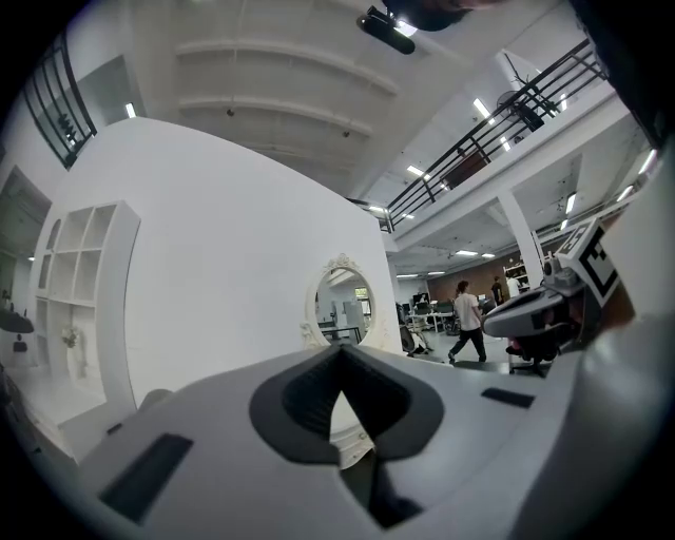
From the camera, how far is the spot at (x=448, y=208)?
It's about 2.439 meters away.
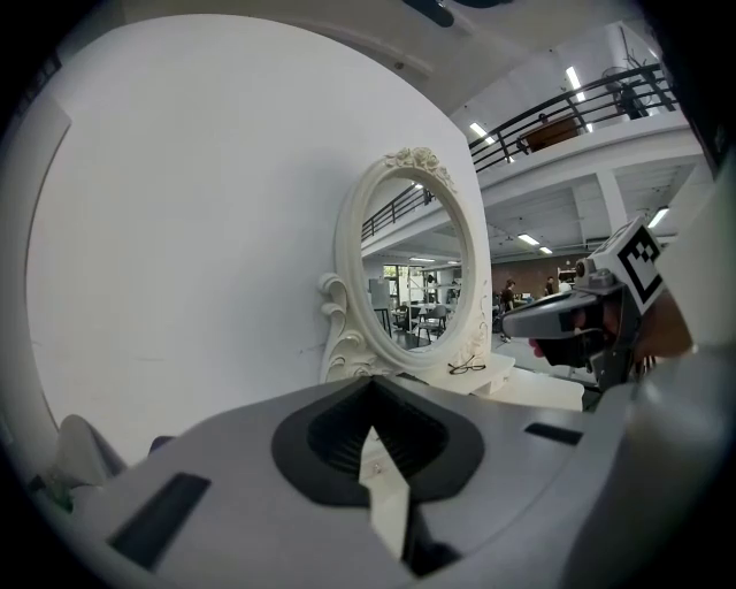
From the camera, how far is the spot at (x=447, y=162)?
It's about 0.593 meters away.
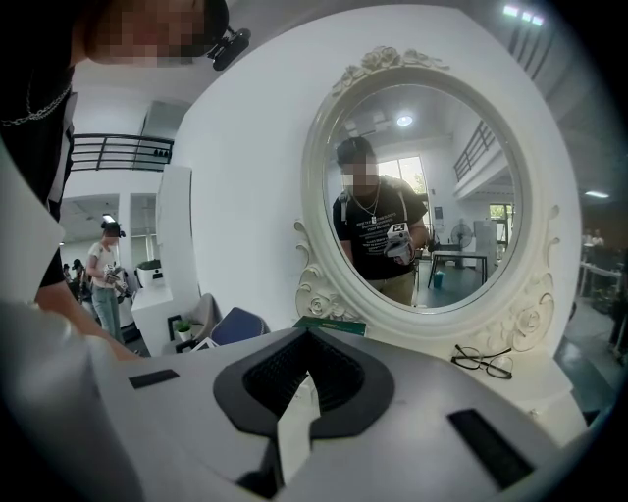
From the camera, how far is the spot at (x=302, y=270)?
It's about 0.427 meters away.
